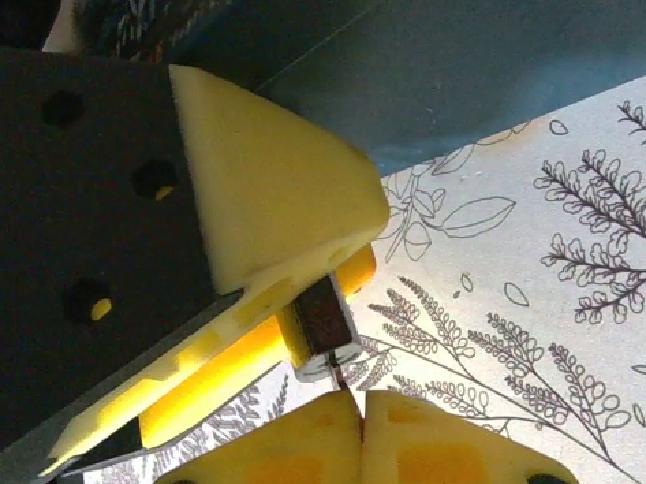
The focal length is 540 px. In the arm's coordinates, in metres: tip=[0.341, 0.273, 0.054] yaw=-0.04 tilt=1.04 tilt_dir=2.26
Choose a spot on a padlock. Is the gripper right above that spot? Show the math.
Padlock: at (323, 332)
Spot straight below the gripper: (360, 419)
Error right in the image ≈ 0.000 m
Error up in the image ≈ 0.015 m
Image right, in the arm's axes = (cos(yaw), sin(yaw)) = (cos(-0.04), sin(-0.04)) = (0.999, -0.040)
Image up, in the arm's axes = (-sin(yaw), cos(yaw)) = (0.040, 0.999)
Move = error right · image right + error up · image up = 0.000 · (0.999, -0.040) + 0.015 · (0.040, 0.999) = (0.001, 0.015) m
New position = tip + move = (0.341, 0.273) + (0.001, 0.015) = (0.342, 0.288) m
Length of the move = √(0.001² + 0.015²) = 0.015 m
Lined up (within 0.02 m)? 0.015 < 0.02, so yes
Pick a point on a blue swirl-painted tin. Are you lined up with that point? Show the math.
Blue swirl-painted tin: at (500, 11)
Spot straight below the gripper: (360, 419)
Error right in the image ≈ 0.037 m
Error up in the image ≈ 0.061 m
Image right, in the arm's axes = (cos(yaw), sin(yaw)) = (cos(-0.04), sin(-0.04)) = (0.999, -0.040)
Image up, in the arm's axes = (-sin(yaw), cos(yaw)) = (0.040, 0.999)
Move = error right · image right + error up · image up = 0.037 · (0.999, -0.040) + 0.061 · (0.040, 0.999) = (0.039, 0.059) m
New position = tip + move = (0.341, 0.273) + (0.039, 0.059) = (0.380, 0.332) m
Length of the move = √(0.039² + 0.059²) = 0.071 m
Lined up (within 0.02 m)? 0.071 ≥ 0.02, so no
